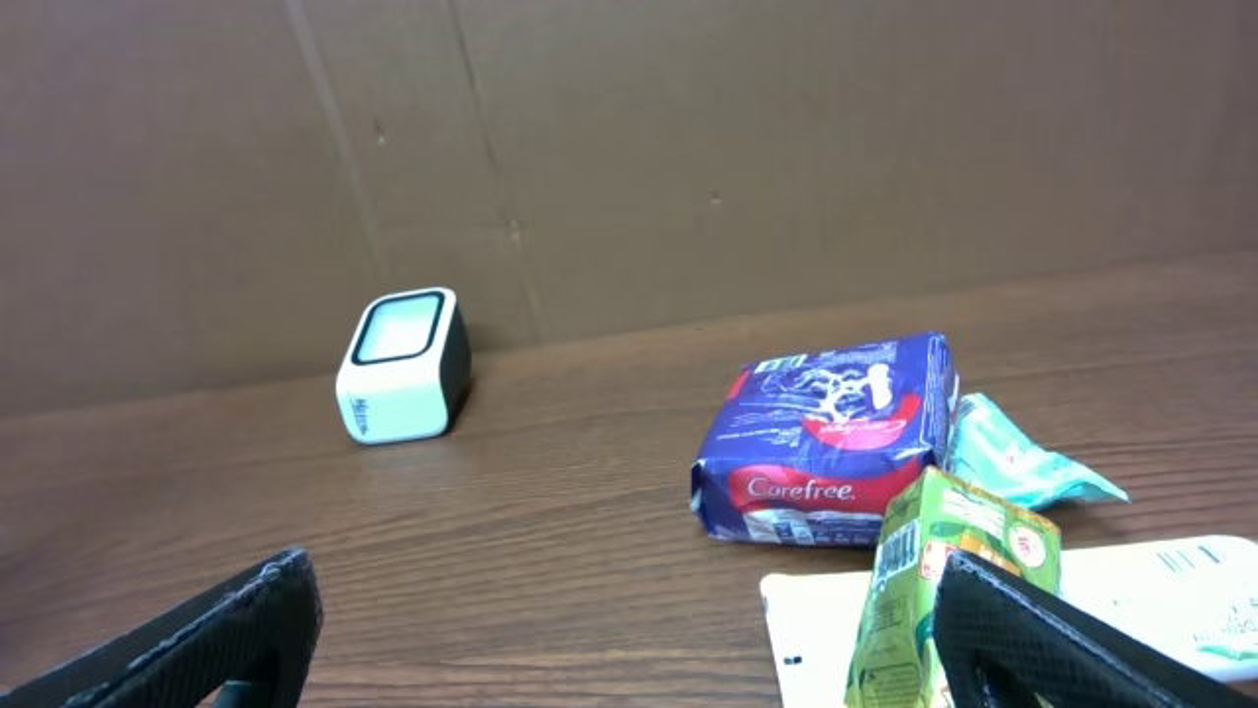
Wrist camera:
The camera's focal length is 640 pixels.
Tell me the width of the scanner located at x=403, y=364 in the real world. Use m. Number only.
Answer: 0.107
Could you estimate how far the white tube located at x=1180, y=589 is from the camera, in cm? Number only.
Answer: 23.3
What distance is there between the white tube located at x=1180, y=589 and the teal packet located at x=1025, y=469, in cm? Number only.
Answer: 9.5
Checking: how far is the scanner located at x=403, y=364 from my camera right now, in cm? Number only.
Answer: 50.9
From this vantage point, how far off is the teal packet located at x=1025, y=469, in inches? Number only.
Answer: 12.8
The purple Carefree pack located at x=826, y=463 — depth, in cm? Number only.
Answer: 30.3
